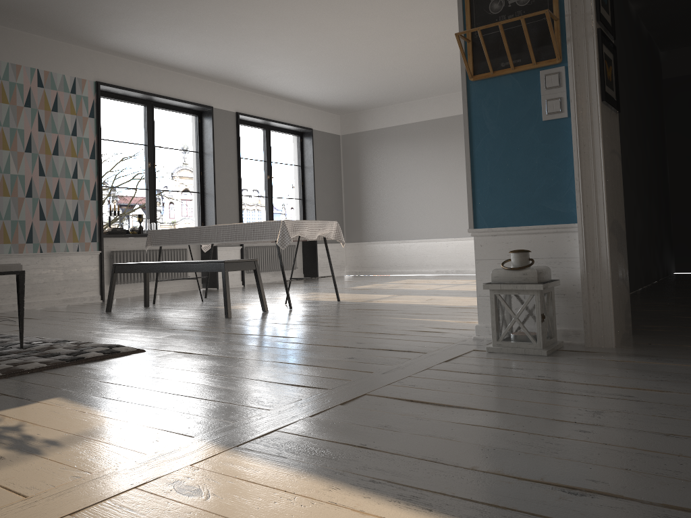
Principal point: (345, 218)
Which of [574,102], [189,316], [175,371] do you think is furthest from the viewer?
[189,316]

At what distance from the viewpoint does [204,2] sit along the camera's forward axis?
5.90 metres

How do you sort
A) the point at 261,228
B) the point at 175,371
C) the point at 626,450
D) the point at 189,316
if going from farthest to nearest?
1. the point at 261,228
2. the point at 189,316
3. the point at 175,371
4. the point at 626,450

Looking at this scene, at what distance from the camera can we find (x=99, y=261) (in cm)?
703

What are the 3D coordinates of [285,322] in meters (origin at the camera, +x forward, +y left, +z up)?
(4.33, 0.44, -0.75)

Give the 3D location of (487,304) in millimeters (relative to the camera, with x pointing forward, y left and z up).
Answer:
(3200, -761, -463)

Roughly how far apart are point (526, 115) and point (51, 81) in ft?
18.5

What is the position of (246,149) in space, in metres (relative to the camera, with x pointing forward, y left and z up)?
(52.99, 8.77, 6.11)

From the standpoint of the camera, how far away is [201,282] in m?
8.64

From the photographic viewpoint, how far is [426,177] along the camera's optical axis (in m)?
10.2

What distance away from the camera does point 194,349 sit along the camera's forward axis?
129 inches

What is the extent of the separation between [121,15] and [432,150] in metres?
5.55

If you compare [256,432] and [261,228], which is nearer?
[256,432]

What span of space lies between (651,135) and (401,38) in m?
3.15

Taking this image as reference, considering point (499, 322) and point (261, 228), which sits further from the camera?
point (261, 228)

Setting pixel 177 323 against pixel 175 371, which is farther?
pixel 177 323

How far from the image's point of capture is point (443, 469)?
4.58ft

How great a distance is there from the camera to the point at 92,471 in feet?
4.83

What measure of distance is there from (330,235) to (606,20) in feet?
10.9

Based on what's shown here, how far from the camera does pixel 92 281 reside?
695 cm

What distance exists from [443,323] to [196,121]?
19.4 ft

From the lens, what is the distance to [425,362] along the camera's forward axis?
264 cm

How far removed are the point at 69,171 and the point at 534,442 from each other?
649 centimetres
